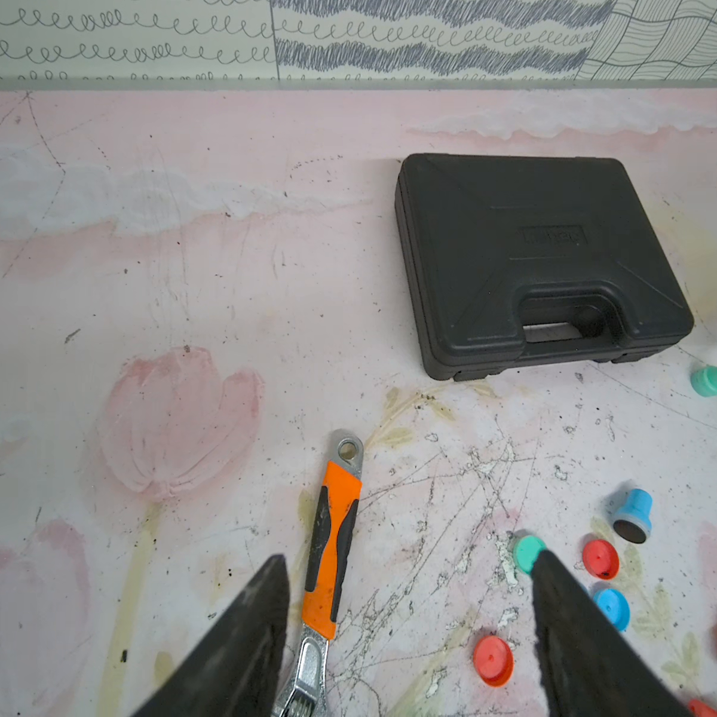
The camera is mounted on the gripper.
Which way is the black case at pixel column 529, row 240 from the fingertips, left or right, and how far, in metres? Just about 0.099 metres right.
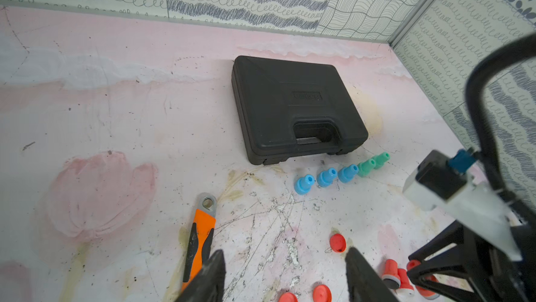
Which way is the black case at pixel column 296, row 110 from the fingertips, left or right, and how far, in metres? Just about 0.019 metres right.
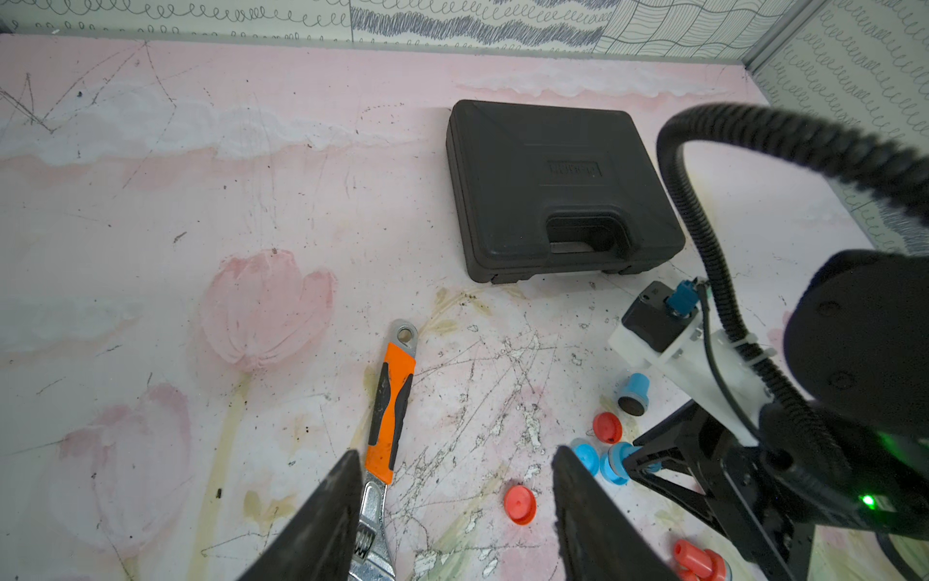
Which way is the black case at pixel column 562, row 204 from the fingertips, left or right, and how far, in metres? Just about 0.104 metres right.
